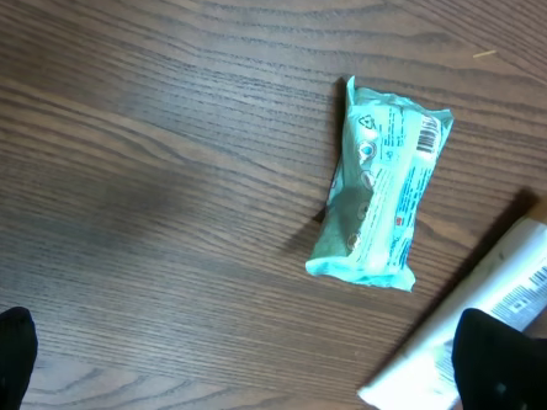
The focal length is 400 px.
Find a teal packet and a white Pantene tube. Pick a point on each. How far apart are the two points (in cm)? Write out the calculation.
Teal packet: at (397, 132), depth ≈ 24.1 cm
White Pantene tube: at (514, 282), depth ≈ 28.4 cm
Difference in the image plane ≈ 14.4 cm
Depth difference = 28.4 − 24.1 = 4.3 cm
Distance = √(difference in the image plane² + depth difference²) = √(14.4² + 4.3²) = 15.0 cm
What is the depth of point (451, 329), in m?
0.308
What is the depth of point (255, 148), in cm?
25.2
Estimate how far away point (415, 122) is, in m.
0.245
